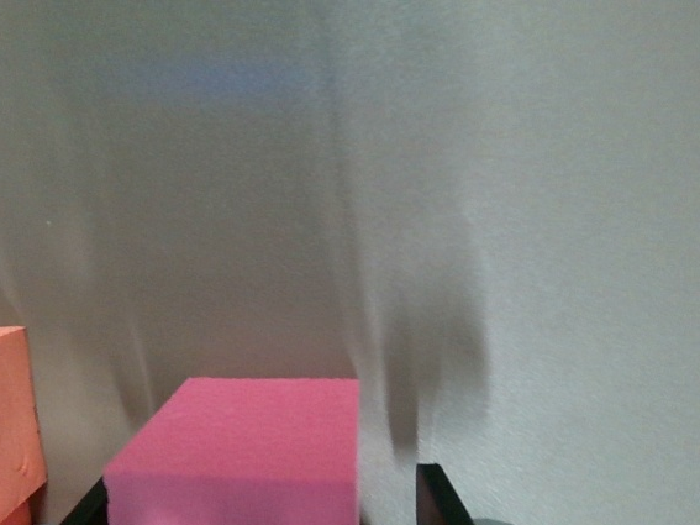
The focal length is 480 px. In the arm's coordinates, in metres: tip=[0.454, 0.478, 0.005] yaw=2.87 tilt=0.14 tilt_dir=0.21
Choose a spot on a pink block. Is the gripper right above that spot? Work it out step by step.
Pink block: at (232, 493)
Going straight down, the gripper lands at: (276, 472)
Error right in the picture ≈ -0.001 m
Error up in the picture ≈ 0.025 m, after correcting for the viewing angle (in raw pixels, the point is below the landing spot)
Picture right, in the arm's axes = (cos(yaw), sin(yaw)) = (cos(2.87), sin(2.87)) = (-0.963, 0.268)
Picture up, in the arm's axes = (-sin(yaw), cos(yaw)) = (-0.268, -0.963)
Move = error right × picture right + error up × picture up = -0.001 × (-0.963, 0.268) + 0.025 × (-0.268, -0.963) = (-0.006, -0.024) m
Target = tip + move = (0.454, 0.478) + (-0.006, -0.024) = (0.448, 0.454) m
Distance to move = √((-0.006)² + (-0.024)²) = 0.025 m
Lined up (within 0.02 m)? 0.025 ≥ 0.02, so no
